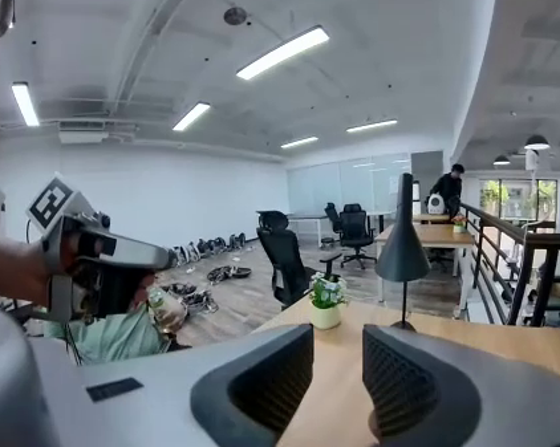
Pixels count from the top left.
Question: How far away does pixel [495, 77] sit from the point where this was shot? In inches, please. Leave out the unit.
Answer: 28.5

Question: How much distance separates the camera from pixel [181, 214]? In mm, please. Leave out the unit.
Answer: 4932

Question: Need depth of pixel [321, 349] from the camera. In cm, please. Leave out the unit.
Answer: 54.9

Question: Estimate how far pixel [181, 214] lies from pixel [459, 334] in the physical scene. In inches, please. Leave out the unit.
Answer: 214.5

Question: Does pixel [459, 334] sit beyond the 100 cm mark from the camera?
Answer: nope

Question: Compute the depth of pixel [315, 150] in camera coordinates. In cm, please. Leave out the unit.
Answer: 603.5

